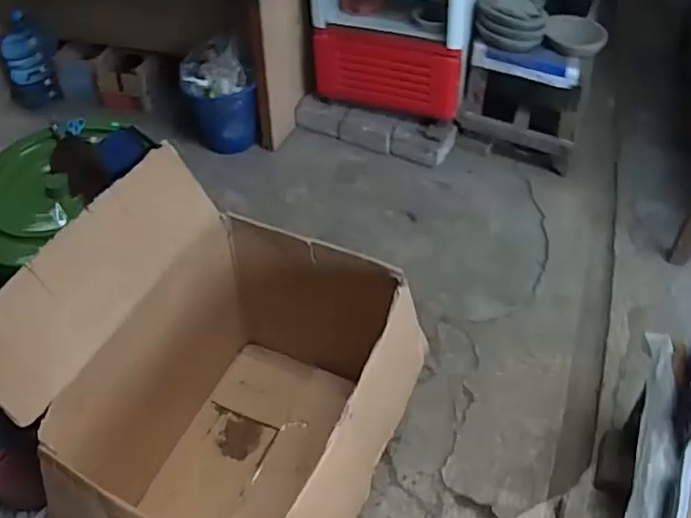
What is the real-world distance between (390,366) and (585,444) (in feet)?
2.58

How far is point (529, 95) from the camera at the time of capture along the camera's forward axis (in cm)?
238.7

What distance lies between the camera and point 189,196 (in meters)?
1.29

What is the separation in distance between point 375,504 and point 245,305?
618mm

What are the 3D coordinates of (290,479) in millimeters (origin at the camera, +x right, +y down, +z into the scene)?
(-137, 544, 1485)

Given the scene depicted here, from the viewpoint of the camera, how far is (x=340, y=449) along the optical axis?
102.8 centimetres

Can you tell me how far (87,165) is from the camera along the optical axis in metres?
1.33

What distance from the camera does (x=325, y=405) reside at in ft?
5.28

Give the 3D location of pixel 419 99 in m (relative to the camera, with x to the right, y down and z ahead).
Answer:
(0.261, -0.566, 2.168)

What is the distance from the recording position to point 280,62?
214.6 cm

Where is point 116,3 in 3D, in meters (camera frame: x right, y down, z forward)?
(-0.865, -0.990, 2.152)

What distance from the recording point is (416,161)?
7.601 ft

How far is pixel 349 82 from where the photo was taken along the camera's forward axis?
2245 mm

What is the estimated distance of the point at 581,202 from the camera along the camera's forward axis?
2.20 meters
